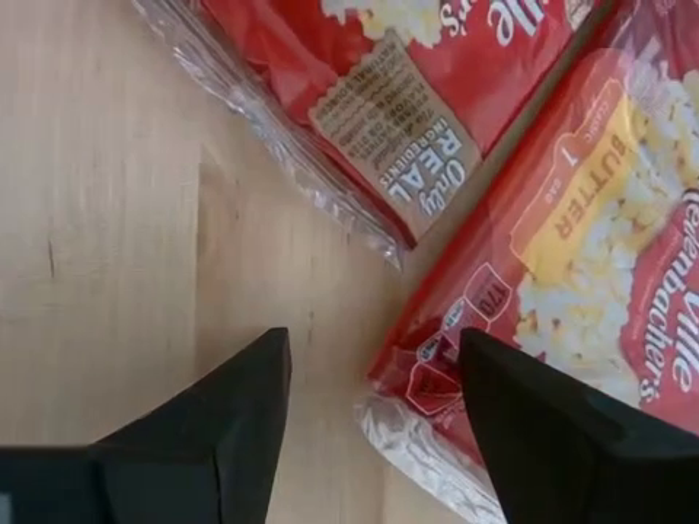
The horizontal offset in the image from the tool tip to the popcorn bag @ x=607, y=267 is 6.2 centimetres right.
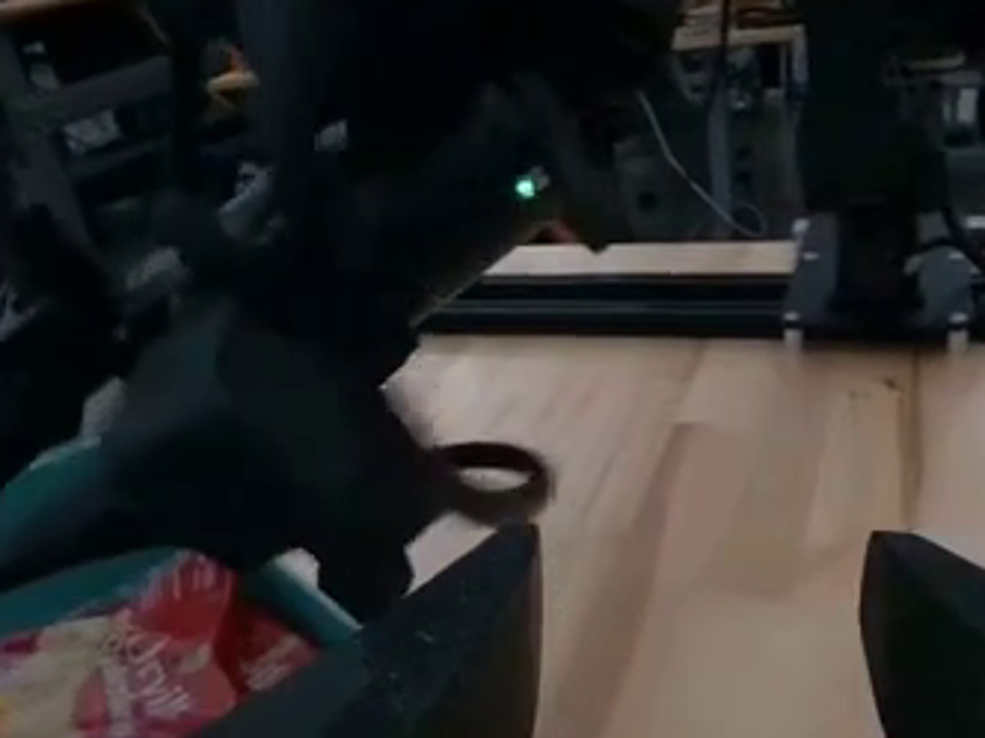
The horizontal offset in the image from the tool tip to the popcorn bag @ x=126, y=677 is 17.0 centimetres left.
